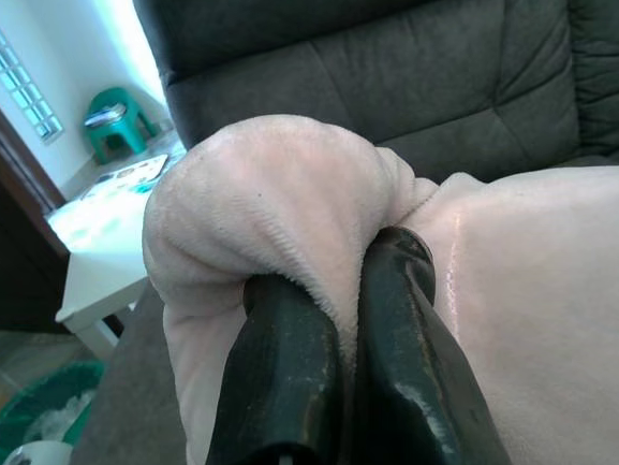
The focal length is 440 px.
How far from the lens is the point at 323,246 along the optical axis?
0.070 m

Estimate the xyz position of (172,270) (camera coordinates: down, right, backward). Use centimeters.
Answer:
(0.8, -2.9, -9.0)

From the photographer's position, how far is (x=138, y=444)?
0.349 metres

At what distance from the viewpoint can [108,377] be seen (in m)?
0.425

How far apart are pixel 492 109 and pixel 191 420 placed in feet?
2.330

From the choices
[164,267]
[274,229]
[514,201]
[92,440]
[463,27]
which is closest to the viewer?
[274,229]

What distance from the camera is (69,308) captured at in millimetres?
950

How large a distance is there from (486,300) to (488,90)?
2.237 ft

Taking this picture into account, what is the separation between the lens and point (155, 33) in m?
0.695

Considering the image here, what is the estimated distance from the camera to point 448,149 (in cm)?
69.9

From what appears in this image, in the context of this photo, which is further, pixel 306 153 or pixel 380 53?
pixel 380 53

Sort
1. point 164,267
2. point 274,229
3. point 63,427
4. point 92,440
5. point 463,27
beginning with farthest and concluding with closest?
point 63,427
point 463,27
point 92,440
point 164,267
point 274,229

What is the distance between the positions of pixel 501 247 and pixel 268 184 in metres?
0.064

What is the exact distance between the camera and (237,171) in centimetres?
7.4

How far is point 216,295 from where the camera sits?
0.099m

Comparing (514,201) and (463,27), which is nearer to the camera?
(514,201)

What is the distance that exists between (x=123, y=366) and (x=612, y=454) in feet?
1.414

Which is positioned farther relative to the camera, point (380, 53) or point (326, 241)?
point (380, 53)

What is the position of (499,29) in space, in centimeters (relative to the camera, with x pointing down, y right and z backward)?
(-31.7, 29.6, -67.2)

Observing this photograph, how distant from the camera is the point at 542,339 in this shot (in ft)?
0.298

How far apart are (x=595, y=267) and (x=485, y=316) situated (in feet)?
0.083

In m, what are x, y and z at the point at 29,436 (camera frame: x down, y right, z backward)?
(0.424, -0.582, -0.883)

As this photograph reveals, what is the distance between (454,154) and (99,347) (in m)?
0.878
